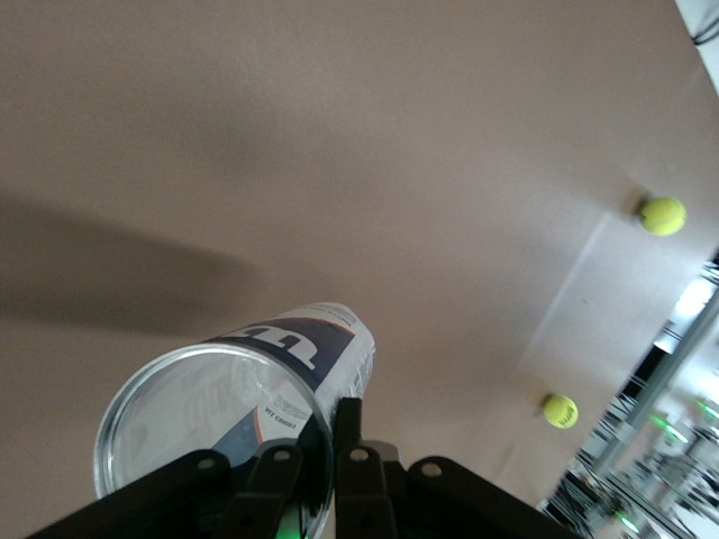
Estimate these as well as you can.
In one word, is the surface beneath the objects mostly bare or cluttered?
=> Bare
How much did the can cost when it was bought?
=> The photo doesn't show what the can cost, so I can't tell.
What is the Euclidean distance between the can at <242, 398> and the spot at pixel <428, 291>?
=> The vector from the can at <242, 398> to the spot at pixel <428, 291> has a length of 351 millimetres.
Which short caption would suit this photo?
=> A black gripper at a can with a white and dark blue label, with two yellow-green balls on a plain tan surface.
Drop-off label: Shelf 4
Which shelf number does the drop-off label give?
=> The label gives shelf 4.
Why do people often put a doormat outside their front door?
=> It lets people wipe dirt and water off their shoes before going inside.
